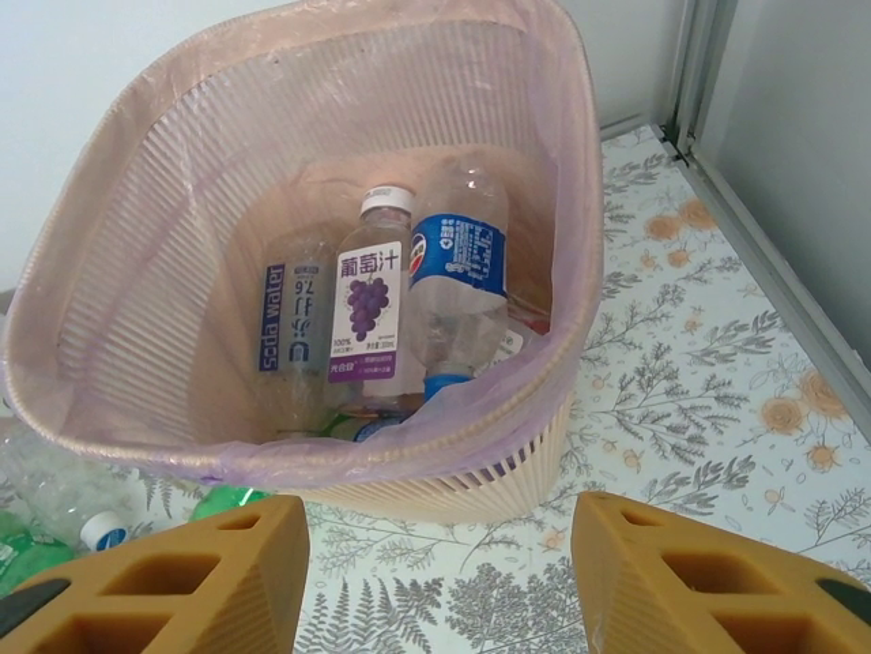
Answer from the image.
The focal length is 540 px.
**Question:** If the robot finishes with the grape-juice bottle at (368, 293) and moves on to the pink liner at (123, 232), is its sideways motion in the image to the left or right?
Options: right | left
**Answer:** left

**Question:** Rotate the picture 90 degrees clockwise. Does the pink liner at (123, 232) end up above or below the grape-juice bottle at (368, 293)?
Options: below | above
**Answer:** above

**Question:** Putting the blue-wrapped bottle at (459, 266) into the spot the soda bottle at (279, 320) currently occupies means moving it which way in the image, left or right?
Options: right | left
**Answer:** left

